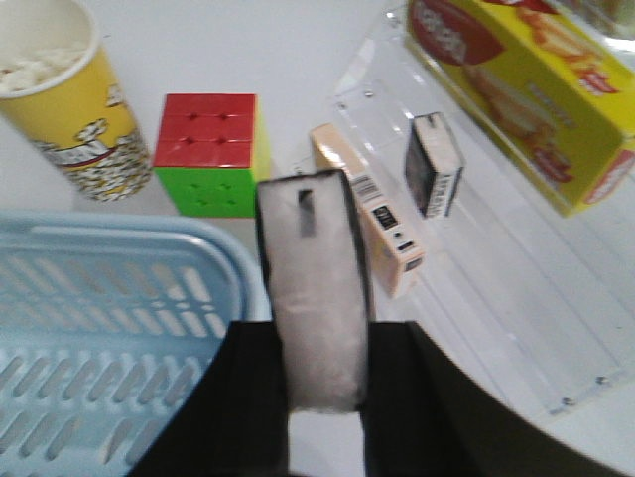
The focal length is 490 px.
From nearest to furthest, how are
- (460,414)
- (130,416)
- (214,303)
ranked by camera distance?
1. (460,414)
2. (214,303)
3. (130,416)

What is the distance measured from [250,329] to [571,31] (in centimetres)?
28.4

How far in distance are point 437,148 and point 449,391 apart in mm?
294

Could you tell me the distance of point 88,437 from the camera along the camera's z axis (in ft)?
1.317

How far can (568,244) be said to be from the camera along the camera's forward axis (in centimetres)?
48.3

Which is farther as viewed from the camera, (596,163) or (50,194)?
(50,194)

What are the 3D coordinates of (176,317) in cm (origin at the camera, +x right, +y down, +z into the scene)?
(-10.8, 7.0, 38.2)

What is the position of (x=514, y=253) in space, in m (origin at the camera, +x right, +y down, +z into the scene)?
(0.195, 0.026, 0.480)

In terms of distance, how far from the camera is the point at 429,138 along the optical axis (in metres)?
0.362

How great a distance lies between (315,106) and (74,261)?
34.2 cm

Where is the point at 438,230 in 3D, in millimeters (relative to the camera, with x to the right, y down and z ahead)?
(125, 3, 495)

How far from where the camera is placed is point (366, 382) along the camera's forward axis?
0.320 ft

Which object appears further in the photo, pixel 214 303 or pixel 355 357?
pixel 214 303

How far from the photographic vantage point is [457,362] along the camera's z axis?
0.431 metres

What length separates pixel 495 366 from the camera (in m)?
0.429

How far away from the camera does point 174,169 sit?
0.429 meters

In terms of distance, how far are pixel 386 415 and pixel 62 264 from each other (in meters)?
0.294

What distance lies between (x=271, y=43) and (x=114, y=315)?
0.400 meters

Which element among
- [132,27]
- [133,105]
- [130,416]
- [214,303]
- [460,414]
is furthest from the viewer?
[132,27]

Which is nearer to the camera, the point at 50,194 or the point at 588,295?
the point at 588,295

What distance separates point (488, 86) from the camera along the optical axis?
1.108ft

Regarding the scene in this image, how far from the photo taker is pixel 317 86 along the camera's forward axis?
0.588 m
